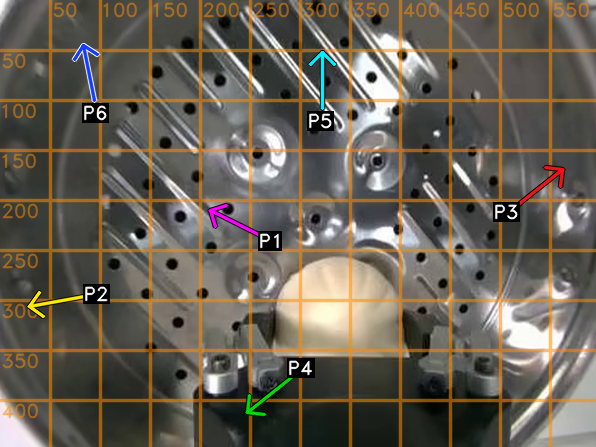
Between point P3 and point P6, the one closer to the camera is point P6.
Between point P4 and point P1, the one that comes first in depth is point P4.
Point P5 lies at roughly 227 millimeters from the camera.
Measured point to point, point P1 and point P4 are 128 millimeters apart.
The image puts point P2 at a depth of 176 millimeters.
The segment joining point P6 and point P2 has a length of 118 millimeters.
